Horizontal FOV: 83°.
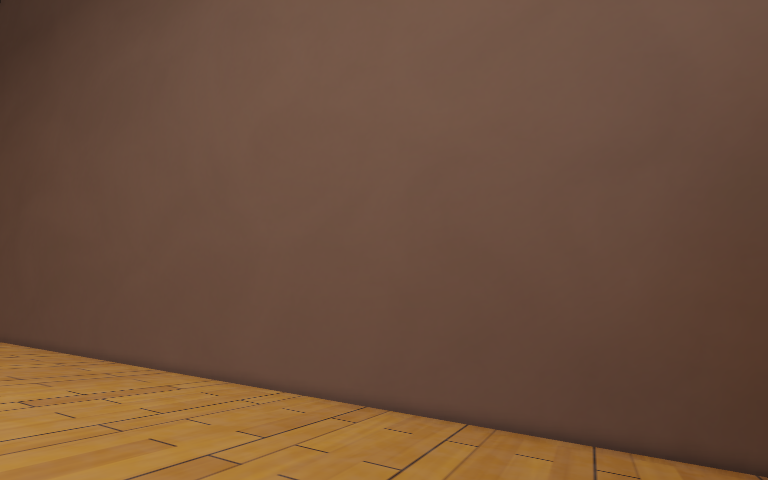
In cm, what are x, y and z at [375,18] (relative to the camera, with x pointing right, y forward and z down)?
(-2.4, 124.6, -63.5)

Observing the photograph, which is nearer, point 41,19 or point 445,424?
point 445,424

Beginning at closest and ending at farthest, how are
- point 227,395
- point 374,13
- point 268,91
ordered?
point 227,395 → point 374,13 → point 268,91

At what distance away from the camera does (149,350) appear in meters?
1.36

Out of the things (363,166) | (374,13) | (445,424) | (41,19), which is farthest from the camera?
(41,19)

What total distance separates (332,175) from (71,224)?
1.17m

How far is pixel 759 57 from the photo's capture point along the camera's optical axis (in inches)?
32.65

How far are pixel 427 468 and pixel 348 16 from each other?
47.60 inches

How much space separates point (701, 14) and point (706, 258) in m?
0.51

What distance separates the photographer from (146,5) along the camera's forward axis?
1765mm

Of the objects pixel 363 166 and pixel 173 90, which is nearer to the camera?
pixel 363 166

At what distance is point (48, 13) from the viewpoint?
2117 mm

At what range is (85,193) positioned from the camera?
1677 mm

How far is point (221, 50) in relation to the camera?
1507 millimetres

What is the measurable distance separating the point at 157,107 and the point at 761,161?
1754mm

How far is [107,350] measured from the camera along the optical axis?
1.44 metres

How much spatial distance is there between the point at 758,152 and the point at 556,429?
0.64m

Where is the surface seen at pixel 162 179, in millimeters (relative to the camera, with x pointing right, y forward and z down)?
(-765, 1500, -209)

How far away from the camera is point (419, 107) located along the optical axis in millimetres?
1124

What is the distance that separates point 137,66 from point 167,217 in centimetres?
70.0

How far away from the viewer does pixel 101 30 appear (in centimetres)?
187.4

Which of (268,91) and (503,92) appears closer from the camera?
(503,92)

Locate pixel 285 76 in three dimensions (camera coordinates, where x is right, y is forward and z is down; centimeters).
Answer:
(-30.6, 135.1, -50.8)
